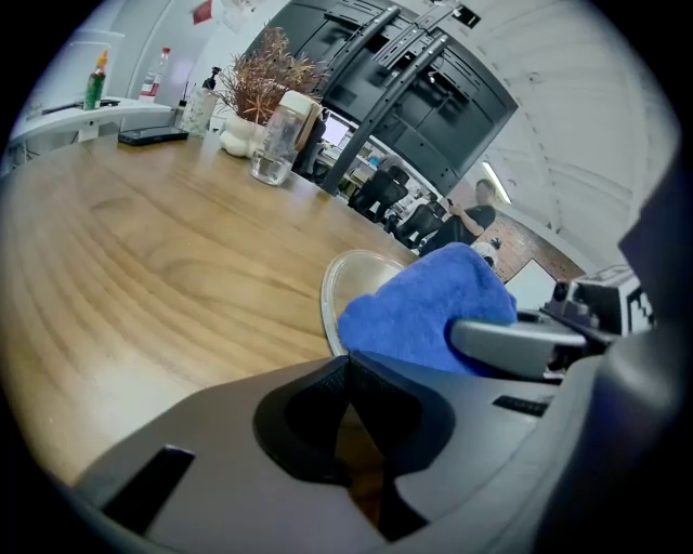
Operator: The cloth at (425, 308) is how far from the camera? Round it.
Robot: 4 in
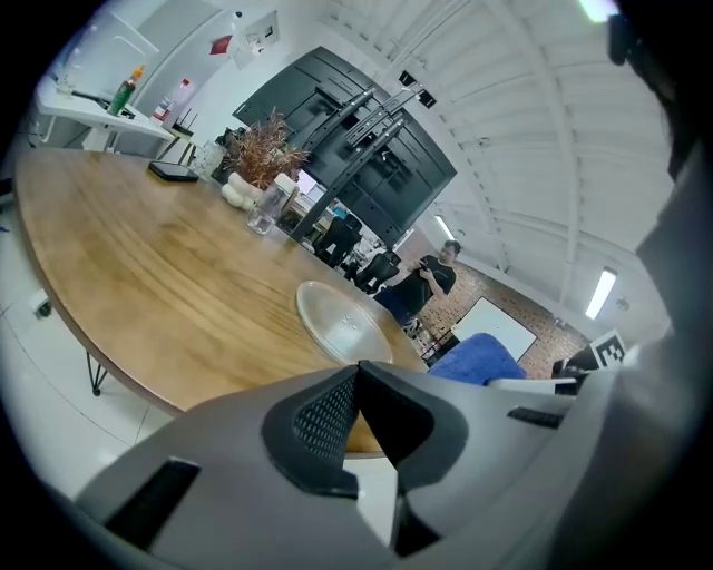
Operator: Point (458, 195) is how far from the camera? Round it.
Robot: 107 in
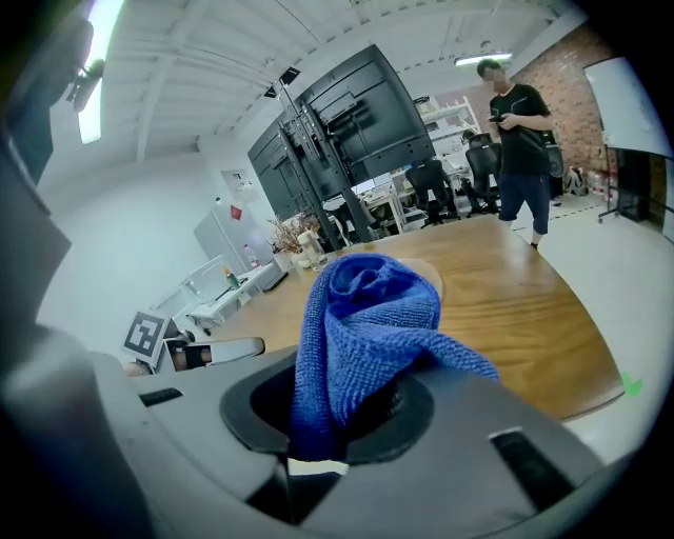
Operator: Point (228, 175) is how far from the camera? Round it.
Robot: 72 in
